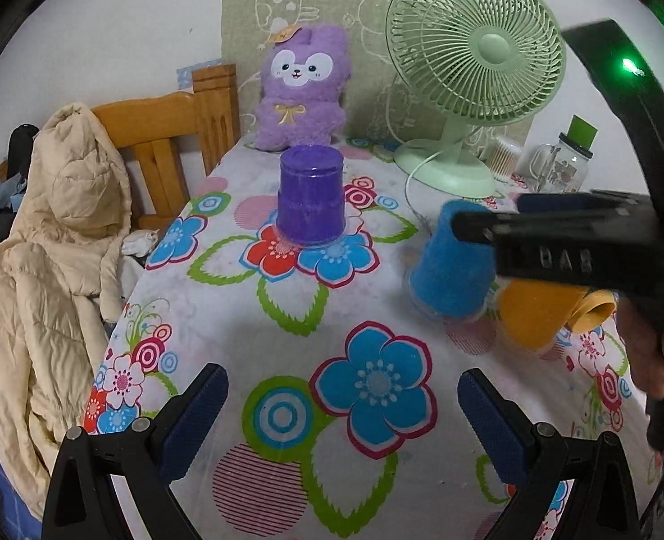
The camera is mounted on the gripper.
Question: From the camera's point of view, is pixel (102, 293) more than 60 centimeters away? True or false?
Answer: False

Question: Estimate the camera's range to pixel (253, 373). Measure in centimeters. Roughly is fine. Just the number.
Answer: 17

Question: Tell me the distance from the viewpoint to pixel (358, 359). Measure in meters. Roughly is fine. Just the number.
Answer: 0.18

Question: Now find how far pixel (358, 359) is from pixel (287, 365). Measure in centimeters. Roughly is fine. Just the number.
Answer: 5

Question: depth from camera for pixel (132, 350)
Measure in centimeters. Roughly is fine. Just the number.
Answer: 17

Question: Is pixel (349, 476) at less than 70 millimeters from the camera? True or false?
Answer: False

